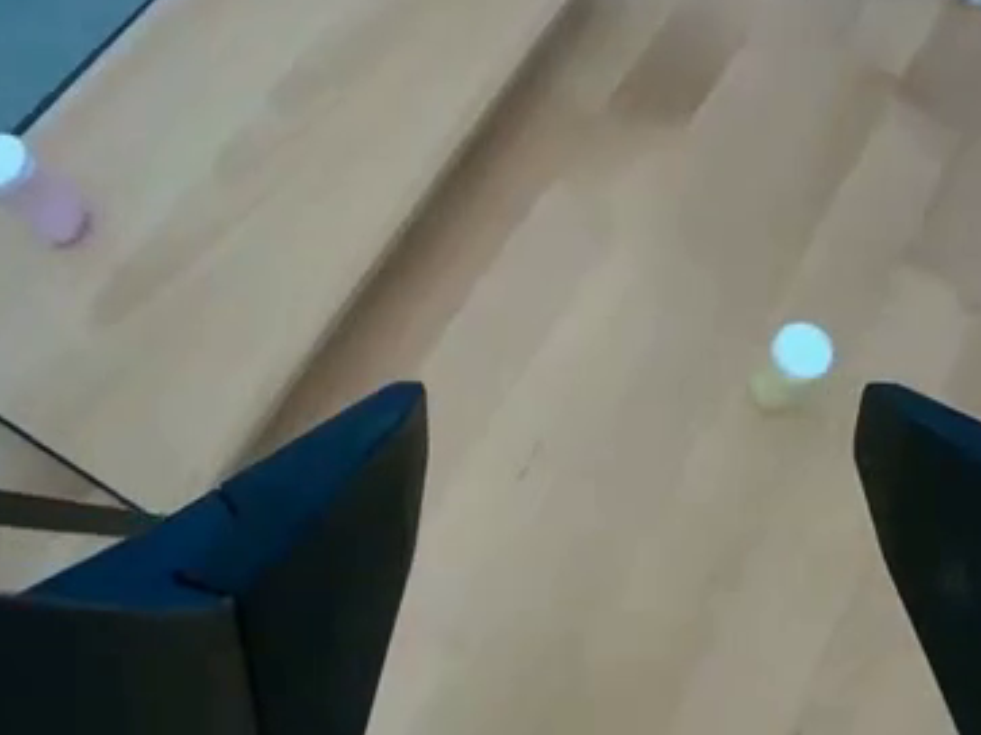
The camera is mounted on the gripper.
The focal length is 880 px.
**Question:** If the tiny pink-tinted bottle at (20, 187) were slid straight toward the small yellow-green bottle at (793, 363), would it move left or right across the image? Format: JSON
**Answer:** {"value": "right"}

**Question:** A robot computes the horizontal offset from the tiny pink-tinted bottle at (20, 187) to the small yellow-green bottle at (793, 363) in image pixels, with x increasing rightward. Is that offset positive or negative? Format: JSON
**Answer:** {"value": "positive"}

